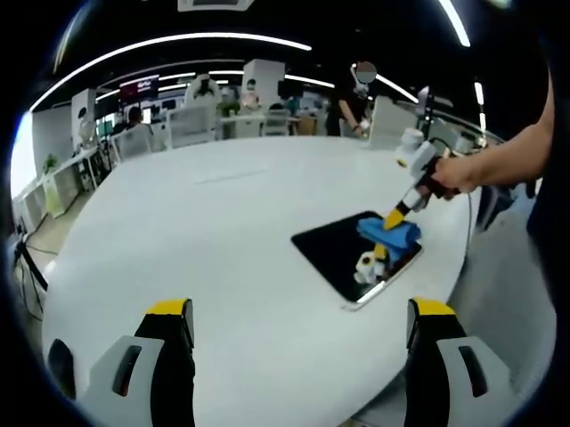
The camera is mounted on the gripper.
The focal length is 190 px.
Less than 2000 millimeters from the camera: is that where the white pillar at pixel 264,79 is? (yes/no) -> No
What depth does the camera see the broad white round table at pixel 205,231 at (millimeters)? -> Around 323 millimeters.
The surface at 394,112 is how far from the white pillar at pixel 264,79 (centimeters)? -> 396.6 centimeters
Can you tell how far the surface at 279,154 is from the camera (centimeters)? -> 80.7 centimeters or so.
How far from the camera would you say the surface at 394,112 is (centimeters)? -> It's roughly 110.8 centimeters from the lens.
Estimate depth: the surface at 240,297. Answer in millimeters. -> Somewhere near 221 millimeters.
